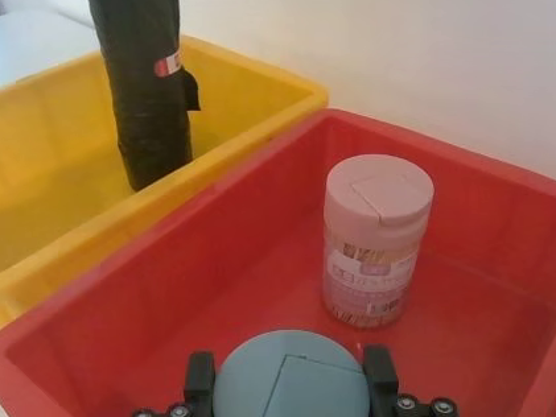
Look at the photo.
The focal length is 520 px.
**What's nearer the camera in this picture, the red-and-white label at pixel (165,66) or the red bin at pixel (98,323)?
(a) the red-and-white label
(b) the red bin**
b

**Along whichever side is longest, how long is the pink-lidded jar at pixel (375,239)?
(a) 13.7 centimeters
(b) 3.8 centimeters
(c) 8.9 centimeters
(d) 5.8 centimeters**
c

**What's nearer the camera in this picture, the pink-lidded jar at pixel (375,239) or the grey-lidded jar at pixel (285,401)?
(a) the pink-lidded jar
(b) the grey-lidded jar**
b

**What width must the gripper clear to close on the pink-lidded jar at pixel (375,239)?
(a) 2.3 centimeters
(b) 9.0 centimeters
(c) 1.2 centimeters
(d) 4.6 centimeters**
d

